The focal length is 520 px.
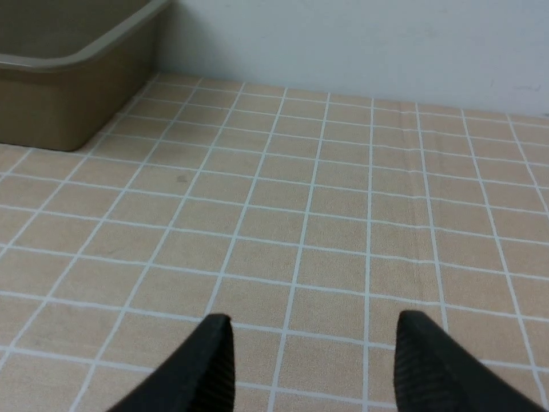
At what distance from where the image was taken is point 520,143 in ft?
1.649

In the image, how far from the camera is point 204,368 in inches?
3.51

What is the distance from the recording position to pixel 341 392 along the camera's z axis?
27.1cm

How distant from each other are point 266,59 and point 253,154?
158 mm

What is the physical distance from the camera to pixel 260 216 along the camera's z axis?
39.0 cm

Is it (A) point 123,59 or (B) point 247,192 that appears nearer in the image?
(B) point 247,192

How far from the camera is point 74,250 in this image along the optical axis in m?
0.352

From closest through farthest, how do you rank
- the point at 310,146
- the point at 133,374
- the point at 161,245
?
1. the point at 133,374
2. the point at 161,245
3. the point at 310,146

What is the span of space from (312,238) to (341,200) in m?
0.055

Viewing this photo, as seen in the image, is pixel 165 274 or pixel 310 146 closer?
pixel 165 274

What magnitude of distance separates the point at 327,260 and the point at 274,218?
57mm

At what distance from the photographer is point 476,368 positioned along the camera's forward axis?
87 millimetres

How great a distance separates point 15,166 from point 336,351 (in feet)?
0.987

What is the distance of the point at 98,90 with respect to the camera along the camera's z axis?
44.3cm

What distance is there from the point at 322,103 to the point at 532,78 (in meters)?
0.217

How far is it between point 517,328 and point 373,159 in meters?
0.201

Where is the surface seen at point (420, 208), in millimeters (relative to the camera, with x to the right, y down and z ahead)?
(116, 2, 407)

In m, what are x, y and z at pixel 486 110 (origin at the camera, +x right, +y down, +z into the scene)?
(0.230, -0.104, 0.557)

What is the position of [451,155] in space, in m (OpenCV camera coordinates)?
(0.164, -0.047, 0.476)

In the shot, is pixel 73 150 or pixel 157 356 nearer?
pixel 157 356

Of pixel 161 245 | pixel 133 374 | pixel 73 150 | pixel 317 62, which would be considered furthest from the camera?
pixel 317 62

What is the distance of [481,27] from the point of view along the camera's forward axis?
50.7 cm

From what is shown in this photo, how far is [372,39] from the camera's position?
0.534 meters
